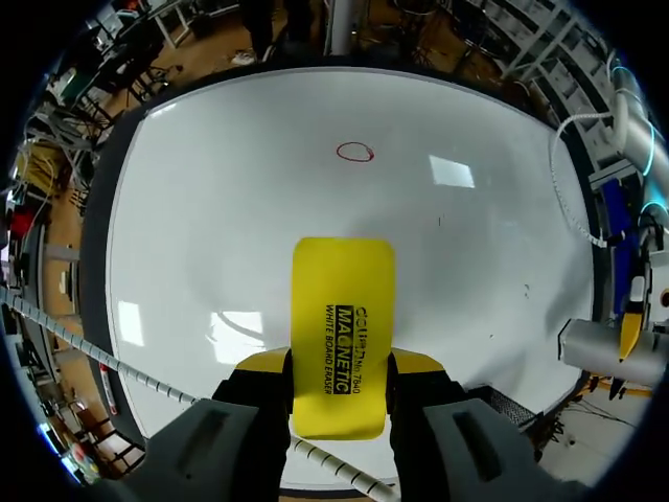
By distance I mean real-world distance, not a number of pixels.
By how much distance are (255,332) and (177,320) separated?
9.9cm

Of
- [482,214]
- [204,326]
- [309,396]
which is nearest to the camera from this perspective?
[309,396]

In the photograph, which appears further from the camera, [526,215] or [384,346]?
[526,215]

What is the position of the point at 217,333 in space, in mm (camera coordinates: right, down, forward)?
(-124, 78, 189)

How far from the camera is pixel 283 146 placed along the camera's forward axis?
0.699 ft

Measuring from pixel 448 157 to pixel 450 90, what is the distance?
0.144m

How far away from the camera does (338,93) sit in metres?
0.225

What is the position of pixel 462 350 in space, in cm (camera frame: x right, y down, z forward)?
(13.4, 10.3, 19.8)

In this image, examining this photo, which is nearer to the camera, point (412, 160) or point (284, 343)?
point (284, 343)

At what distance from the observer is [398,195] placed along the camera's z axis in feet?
0.697

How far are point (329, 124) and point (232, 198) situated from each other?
0.134 meters

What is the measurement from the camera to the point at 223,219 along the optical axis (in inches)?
7.95

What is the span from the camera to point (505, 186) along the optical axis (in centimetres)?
22.2

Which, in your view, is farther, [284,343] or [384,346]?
[284,343]

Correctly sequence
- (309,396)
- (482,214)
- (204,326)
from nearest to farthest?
(309,396), (204,326), (482,214)

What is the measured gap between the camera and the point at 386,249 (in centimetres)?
9.8

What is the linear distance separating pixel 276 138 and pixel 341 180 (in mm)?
91

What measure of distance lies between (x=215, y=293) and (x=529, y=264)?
0.377 meters

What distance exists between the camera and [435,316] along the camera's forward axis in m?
0.201

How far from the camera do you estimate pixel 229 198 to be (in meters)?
0.204

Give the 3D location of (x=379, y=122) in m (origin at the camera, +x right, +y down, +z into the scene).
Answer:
(0.047, -0.156, 0.222)

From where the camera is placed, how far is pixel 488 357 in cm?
19.8

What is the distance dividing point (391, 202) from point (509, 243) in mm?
163
